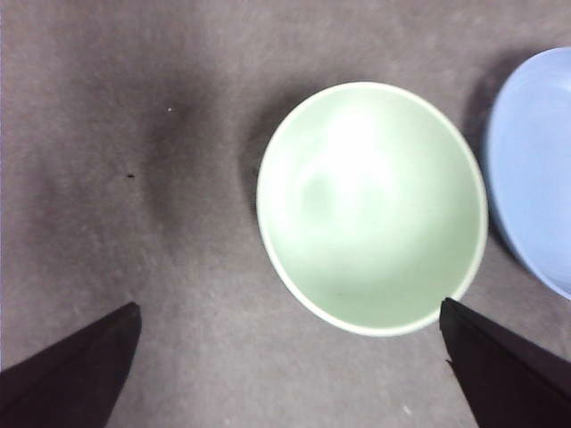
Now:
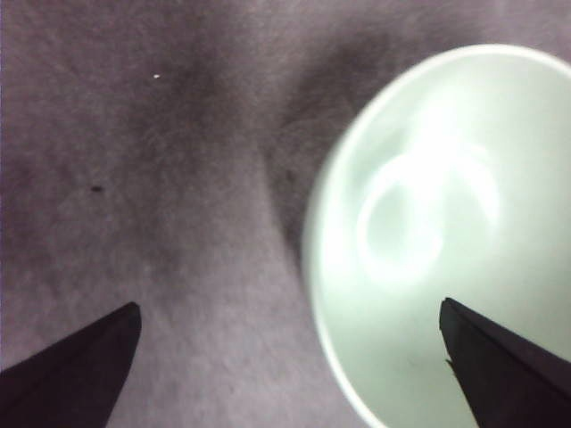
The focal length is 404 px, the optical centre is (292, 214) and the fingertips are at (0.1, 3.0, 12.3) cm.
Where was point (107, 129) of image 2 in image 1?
[138, 140]
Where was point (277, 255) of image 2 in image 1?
[246, 222]
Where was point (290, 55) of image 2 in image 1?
[253, 97]
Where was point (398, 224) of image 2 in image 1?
[324, 200]
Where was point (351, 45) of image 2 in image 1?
[294, 91]
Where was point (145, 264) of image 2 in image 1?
[159, 224]
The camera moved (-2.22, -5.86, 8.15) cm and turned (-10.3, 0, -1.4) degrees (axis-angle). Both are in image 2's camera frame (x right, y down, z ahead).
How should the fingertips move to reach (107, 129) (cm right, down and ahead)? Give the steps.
Match in image 1: (138, 140)
Lens distortion: small
With the camera's turn undone = (138, 140) rotated by (10.3, 0, 1.4) degrees = (133, 57)
Disparity in y = 57 − 129 = -72 px
Pixels from centre = 57 − 214 = -157 px
Depth = (focal length × move down − pixels from centre × move ahead) / disparity = (404 × (-5.86) − (-157) × 8.15) / (-72) = (-2367.44 − (-1279.55)) / (-72) = -1087.89 / (-72) = 15.1 cm
Right of the camera = (x − centre x) × depth / focal length = (107 − 292) × 15.1 / 404 = -6.9 cm
Down from the camera = (y − centre y) × depth / focal length = (129 − 214) × 15.1 / 404 = -3.2 cm
From the fingertips = (right, down, depth) − fingertips = (-6.9, -3.2, 15.1) − (0.1, 3.0, 12.3) = (-7.0, -6.2, 2.8) cm
Between the fingers? no
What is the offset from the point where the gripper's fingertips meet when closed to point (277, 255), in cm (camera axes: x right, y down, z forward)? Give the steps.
Match in image 1: (246, 222)
Lens distortion: small
With the camera's turn undone = (246, 222) rotated by (10.3, 0, 1.4) degrees = (246, 148)
Disparity in y = 148 − 255 = -107 px
Pixels from centre = 148 − 214 = -66 px
Depth = (focal length × move down − pixels from centre × move ahead) / disparity = (404 × (-5.86) − (-66) × 8.15) / (-107) = (-2367.44 − (-537.9)) / (-107) = -1829.54 / (-107) = 17.1 cm
Right of the camera = (x − centre x) × depth / focal length = (277 − 292) × 17.1 / 404 = -0.6 cm
Down from the camera = (y − centre y) × depth / focal length = (255 − 214) × 17.1 / 404 = 1.7 cm
From the fingertips = (right, down, depth) − fingertips = (-0.6, 1.7, 17.1) − (0.1, 3.0, 12.3) = (-0.7, -1.3, 4.8) cm
Between the fingers? no
